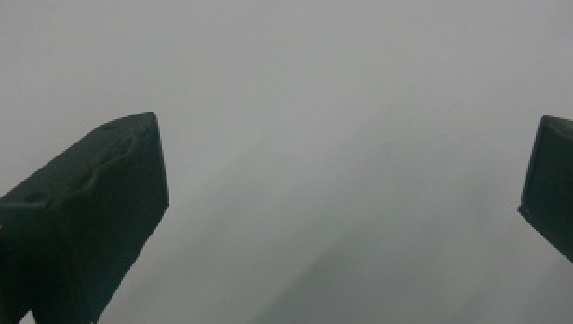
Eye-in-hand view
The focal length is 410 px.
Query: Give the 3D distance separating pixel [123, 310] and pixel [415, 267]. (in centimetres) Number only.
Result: 9.3
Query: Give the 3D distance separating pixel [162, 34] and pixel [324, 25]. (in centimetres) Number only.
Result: 8.6
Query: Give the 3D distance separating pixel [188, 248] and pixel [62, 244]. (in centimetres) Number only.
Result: 7.8
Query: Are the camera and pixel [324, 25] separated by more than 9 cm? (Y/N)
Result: Y
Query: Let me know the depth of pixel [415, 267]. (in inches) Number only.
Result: 4.7
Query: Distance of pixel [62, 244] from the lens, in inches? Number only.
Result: 2.6
